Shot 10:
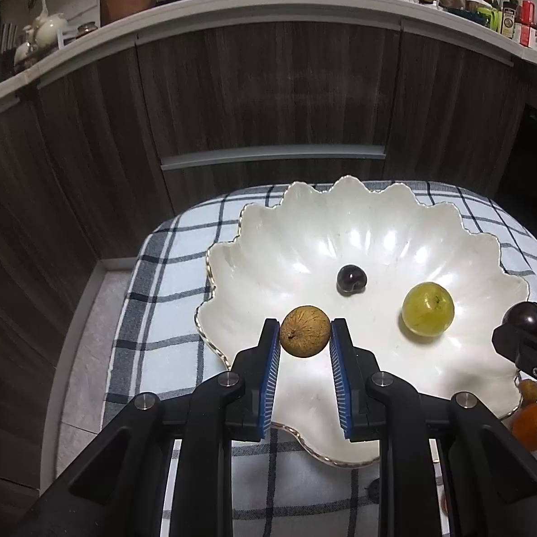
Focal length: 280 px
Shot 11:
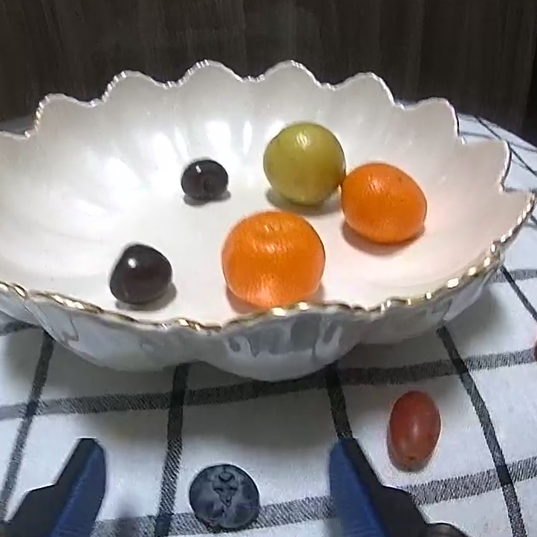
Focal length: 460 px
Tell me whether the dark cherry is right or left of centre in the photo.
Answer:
left
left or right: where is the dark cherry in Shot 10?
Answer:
right
